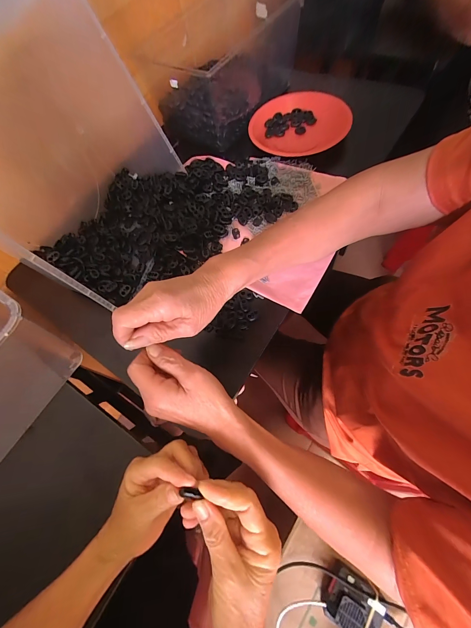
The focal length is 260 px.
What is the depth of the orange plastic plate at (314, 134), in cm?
53.0
